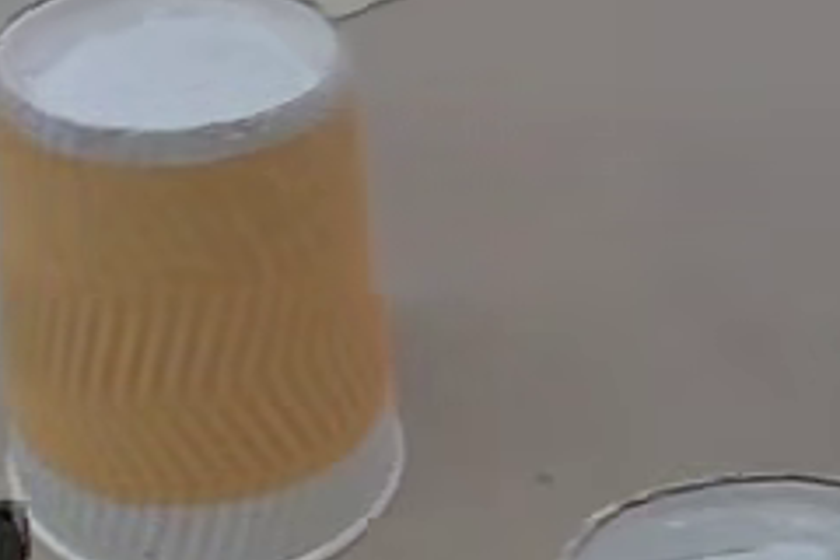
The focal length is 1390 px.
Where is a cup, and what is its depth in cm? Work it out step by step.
Location: (208, 442)
Opposite edges: (1, 297), (371, 269)
Span in the image = √((371 − 1)² + (297 − 269)²) = 371 px
True span ≈ 5.9 cm
Distance = focal length × true span ÷ span in the image = 1390 × 5.9 ÷ 371 = 22.1 cm
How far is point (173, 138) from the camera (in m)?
0.19
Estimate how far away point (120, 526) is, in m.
0.23
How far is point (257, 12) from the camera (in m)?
0.22
